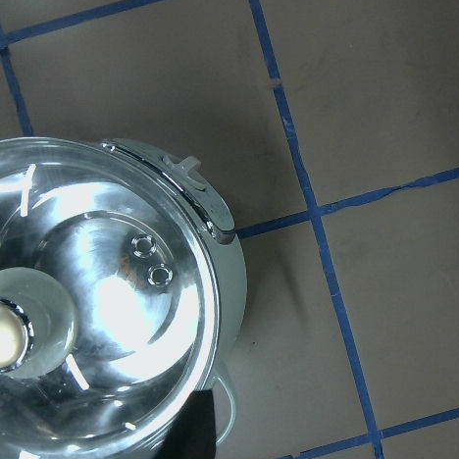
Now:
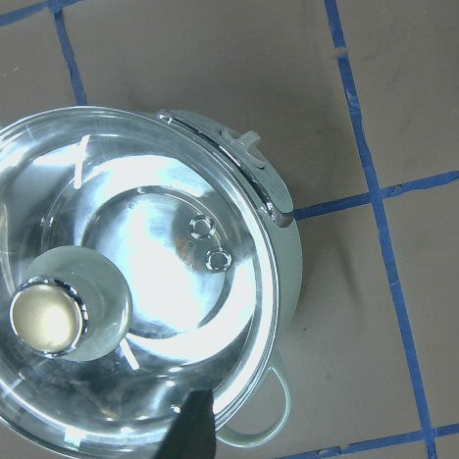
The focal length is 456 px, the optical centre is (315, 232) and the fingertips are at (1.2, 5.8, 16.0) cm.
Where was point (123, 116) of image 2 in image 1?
[66, 145]
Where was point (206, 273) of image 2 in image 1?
[152, 291]
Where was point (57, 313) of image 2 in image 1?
[3, 330]
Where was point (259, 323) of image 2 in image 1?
[202, 333]
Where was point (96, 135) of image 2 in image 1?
[41, 164]
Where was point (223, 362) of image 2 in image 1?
[171, 377]
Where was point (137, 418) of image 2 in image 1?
[83, 436]
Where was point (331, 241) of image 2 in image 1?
[275, 258]
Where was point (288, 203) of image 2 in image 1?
[229, 222]
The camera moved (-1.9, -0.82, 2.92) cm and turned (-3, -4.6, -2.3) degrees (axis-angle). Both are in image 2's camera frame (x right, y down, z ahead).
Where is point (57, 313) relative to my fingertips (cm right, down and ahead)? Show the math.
Match in image 1: (3, 330)
Lens distortion: small
With the camera's turn undone = (3, 330) rotated by (3, 4.6, 2.3) degrees = (54, 290)
Parallax in y = 290 - 313 = -23 px
Pixels from centre = 290 - 232 = 58 px
Depth = (focal length × move down - pixels from centre × move ahead) / parallax = (456 × (-0.82) - 58 × 2.92) / (-23) = (-373.92 - 169.36) / (-23) = -543.28 / (-23) = 23.6 cm
Right of the camera = (x - centre x) × depth / focal length = (57 - 315) × 23.6 / 456 = -13.4 cm
Down from the camera = (y - centre y) × depth / focal length = (313 - 232) × 23.6 / 456 = 4.2 cm
From the fingertips = (right, down, depth) - fingertips = (-13.4, 4.2, 23.6) - (1.2, 5.8, 16.0) = (-14.6, -1.6, 7.6) cm
If I closed now, would that point be between the fingertips? no
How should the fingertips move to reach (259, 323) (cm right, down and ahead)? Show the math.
Match in image 1: (202, 333)
Lens distortion: small
With the camera's turn undone = (202, 333) rotated by (3, 4.6, 2.3) degrees = (238, 303)
Parallax in x = 238 - 259 = -21 px
Pixels from centre = 238 - 315 = -77 px
Depth = (focal length × move right - pixels from centre × move ahead) / parallax = (456 × (-1.9) - (-77) × 2.92) / (-21) = (-866.4 - (-224.84)) / (-21) = -641.56 / (-21) = 30.6 cm
Right of the camera = (x - centre x) × depth / focal length = (259 - 315) × 30.6 / 456 = -3.8 cm
Down from the camera = (y - centre y) × depth / focal length = (323 - 232) × 30.6 / 456 = 6.1 cm
From the fingertips = (right, down, depth) - fingertips = (-3.8, 6.1, 30.6) - (1.2, 5.8, 16.0) = (-5.0, 0.3, 14.6) cm
If I closed now, would that point be between the fingertips? no
